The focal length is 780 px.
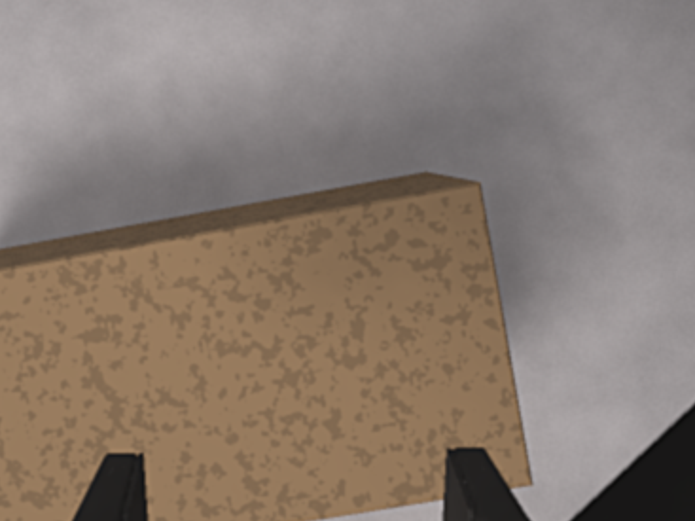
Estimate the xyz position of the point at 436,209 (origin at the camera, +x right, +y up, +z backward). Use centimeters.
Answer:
(2.3, 1.3, -20.5)

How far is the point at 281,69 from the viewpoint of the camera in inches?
11.20

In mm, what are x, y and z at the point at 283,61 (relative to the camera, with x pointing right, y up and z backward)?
(-24, 74, -284)

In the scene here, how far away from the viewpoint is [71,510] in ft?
0.692

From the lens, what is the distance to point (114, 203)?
0.288 meters

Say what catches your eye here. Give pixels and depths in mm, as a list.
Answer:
- box (196,372): 207 mm

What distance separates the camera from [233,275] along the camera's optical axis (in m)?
0.204

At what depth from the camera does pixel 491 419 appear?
21.4 cm

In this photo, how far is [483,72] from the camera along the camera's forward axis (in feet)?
0.949

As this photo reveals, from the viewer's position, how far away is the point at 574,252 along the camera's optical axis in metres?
0.301

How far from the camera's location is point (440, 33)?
0.286 m
